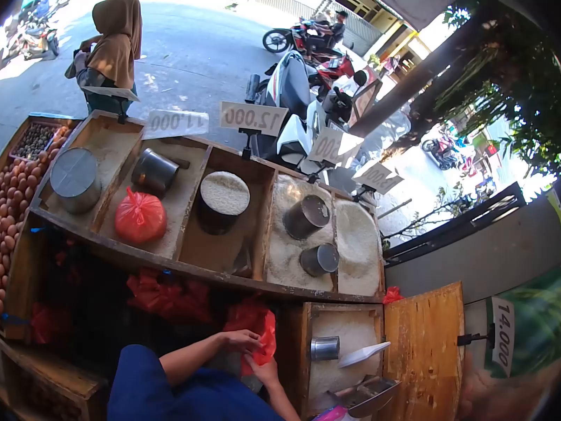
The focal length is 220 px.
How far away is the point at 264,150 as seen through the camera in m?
1.63

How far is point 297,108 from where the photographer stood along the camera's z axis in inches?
64.39

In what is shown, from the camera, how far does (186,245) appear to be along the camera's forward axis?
0.79 m

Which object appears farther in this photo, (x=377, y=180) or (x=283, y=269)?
(x=377, y=180)

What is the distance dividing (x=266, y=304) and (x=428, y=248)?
0.85 m

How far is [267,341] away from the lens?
53.2cm

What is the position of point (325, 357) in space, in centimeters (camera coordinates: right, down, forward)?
(15.1, 46.8, 56.7)

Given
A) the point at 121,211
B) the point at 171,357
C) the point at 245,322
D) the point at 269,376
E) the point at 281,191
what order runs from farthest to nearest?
1. the point at 281,191
2. the point at 245,322
3. the point at 121,211
4. the point at 269,376
5. the point at 171,357

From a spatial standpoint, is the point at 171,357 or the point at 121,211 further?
the point at 121,211

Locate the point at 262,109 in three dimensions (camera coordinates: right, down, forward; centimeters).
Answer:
(-5.7, -33.8, 66.4)

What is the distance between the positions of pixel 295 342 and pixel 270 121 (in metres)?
0.80

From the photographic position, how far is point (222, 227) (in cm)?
86.3

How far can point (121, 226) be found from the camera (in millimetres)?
543

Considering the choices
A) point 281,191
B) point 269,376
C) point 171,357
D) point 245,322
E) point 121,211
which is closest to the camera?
point 171,357

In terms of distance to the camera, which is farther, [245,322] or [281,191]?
[281,191]

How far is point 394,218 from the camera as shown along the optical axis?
2646mm

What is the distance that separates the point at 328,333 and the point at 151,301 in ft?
2.14

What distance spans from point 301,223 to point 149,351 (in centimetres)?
66.5

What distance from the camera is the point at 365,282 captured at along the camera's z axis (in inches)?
34.92

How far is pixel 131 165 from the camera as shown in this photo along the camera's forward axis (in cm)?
68.3

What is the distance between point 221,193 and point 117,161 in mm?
467

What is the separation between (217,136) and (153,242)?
148.6 cm

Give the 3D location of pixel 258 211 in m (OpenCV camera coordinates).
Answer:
(-0.099, 0.004, 0.950)
